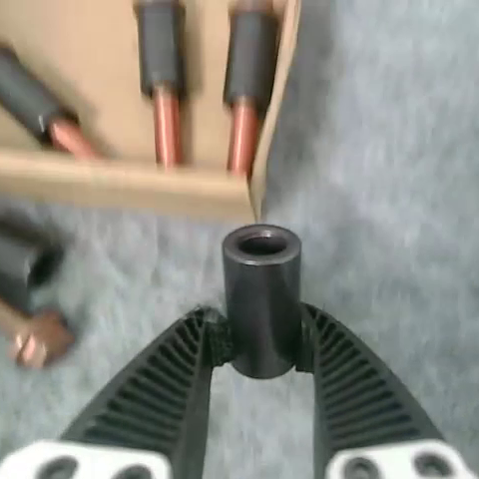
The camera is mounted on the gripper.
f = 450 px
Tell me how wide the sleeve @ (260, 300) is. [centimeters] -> around 1.8 centimeters
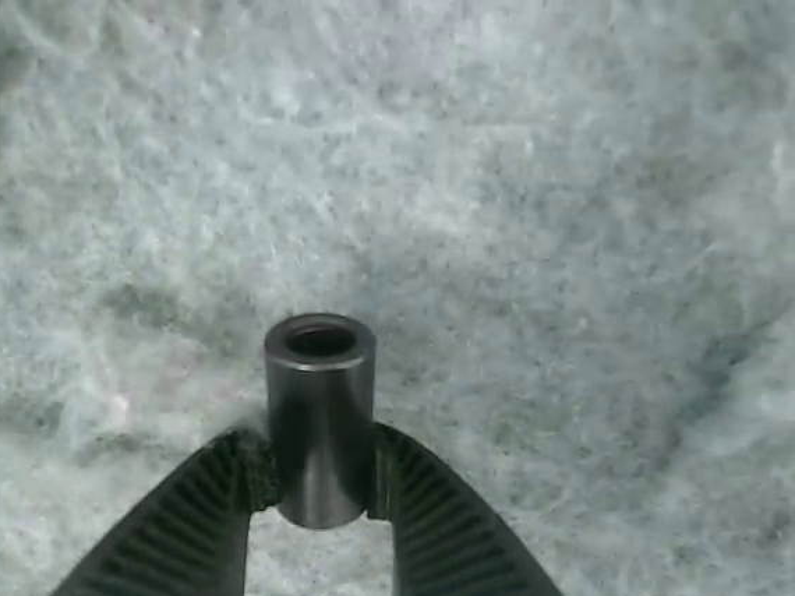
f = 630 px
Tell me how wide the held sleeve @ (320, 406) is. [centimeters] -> around 1.8 centimeters
